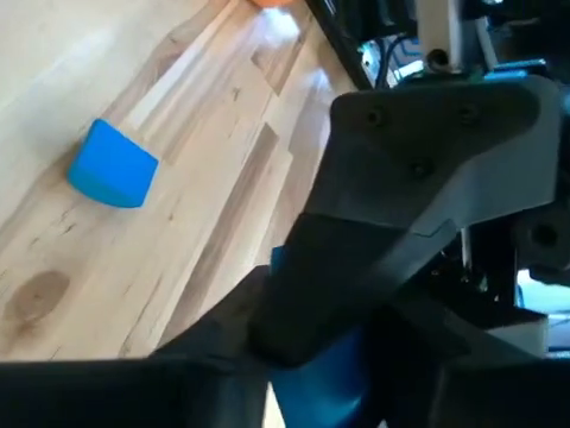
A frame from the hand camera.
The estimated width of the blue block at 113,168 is 3.7 cm.
